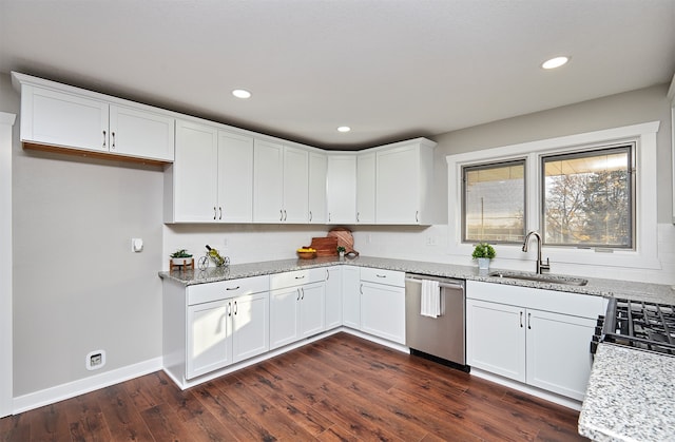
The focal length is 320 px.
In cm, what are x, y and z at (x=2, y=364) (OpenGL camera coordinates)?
(-230, -99, -218)

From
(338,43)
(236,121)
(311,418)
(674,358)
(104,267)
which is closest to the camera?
(674,358)

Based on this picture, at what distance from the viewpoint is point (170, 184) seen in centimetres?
281

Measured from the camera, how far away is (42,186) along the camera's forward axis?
7.75 ft

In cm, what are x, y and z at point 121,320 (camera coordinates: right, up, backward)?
(-186, -86, -273)

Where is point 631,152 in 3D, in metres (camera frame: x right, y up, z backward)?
(2.40, 0.56, -2.59)

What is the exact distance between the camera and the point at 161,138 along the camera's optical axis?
105 inches

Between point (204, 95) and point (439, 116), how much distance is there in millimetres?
2156

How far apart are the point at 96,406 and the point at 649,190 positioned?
4.47 meters

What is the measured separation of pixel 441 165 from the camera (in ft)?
12.1

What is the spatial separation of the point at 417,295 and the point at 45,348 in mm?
3074

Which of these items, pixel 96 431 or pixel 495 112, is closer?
pixel 96 431

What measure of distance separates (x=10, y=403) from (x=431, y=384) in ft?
10.1

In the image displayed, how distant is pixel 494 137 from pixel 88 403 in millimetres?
4229

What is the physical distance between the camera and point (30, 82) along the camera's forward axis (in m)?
2.07

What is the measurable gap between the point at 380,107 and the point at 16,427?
3.52m

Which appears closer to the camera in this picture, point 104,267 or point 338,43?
point 338,43

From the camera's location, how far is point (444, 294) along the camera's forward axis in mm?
2916

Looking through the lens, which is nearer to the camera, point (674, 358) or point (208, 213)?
point (674, 358)

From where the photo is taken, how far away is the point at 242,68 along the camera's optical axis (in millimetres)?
2150

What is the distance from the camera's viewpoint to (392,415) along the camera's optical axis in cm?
222

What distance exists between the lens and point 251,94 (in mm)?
2580

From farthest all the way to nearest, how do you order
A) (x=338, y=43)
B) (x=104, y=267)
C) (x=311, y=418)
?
(x=104, y=267)
(x=311, y=418)
(x=338, y=43)
